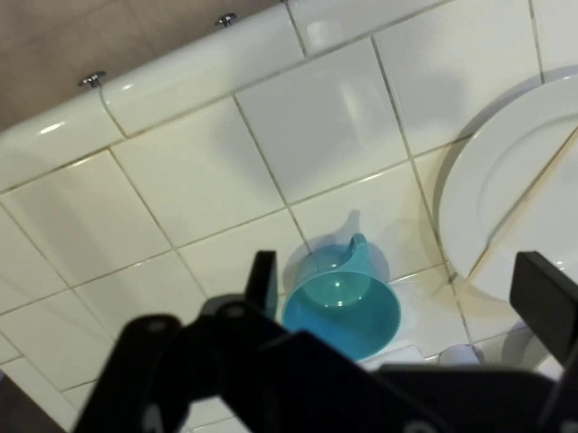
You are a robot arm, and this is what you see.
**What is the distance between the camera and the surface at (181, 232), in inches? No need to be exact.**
16 inches

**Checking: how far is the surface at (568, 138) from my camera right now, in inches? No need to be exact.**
13 inches

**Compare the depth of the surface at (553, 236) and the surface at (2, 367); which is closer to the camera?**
the surface at (553, 236)

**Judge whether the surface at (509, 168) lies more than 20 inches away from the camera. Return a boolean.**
false

